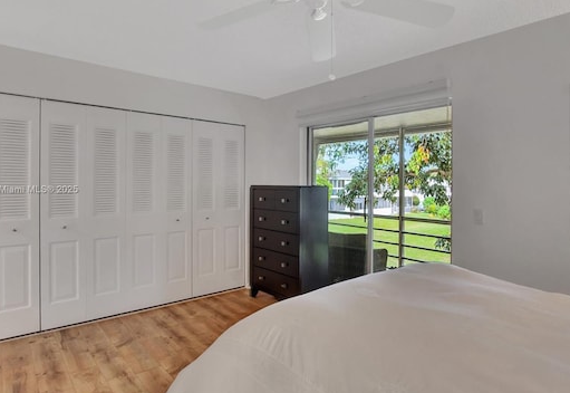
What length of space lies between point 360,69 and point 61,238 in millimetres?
2940

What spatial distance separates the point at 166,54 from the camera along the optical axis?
8.87ft

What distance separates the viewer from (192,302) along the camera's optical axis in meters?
3.51

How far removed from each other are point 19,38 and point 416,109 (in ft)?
10.1

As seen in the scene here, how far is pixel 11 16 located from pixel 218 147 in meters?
1.95

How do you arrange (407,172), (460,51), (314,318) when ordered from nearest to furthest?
(314,318) < (460,51) < (407,172)

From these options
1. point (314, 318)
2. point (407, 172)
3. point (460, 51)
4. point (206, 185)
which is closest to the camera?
point (314, 318)

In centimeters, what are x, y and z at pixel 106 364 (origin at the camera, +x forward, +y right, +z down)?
(231, -119, 112)

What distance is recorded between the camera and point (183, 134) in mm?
3462

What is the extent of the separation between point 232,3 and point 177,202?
2082 mm

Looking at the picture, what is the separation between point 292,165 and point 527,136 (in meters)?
2.29

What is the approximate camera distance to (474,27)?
7.14 feet

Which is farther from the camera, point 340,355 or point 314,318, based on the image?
point 314,318

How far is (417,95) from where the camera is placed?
8.75 feet

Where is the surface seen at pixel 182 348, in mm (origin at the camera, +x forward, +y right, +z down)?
(2523, -749, 1113)

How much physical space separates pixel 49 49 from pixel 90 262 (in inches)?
69.0

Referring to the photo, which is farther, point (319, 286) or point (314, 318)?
point (319, 286)

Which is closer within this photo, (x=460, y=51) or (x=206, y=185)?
(x=460, y=51)

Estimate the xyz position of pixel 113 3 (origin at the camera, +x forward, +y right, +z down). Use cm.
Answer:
(194, -98, -110)

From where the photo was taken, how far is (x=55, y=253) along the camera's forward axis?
111 inches

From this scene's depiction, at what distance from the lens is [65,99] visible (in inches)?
111

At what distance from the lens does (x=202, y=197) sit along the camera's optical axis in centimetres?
362

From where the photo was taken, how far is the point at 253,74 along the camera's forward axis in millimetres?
3199
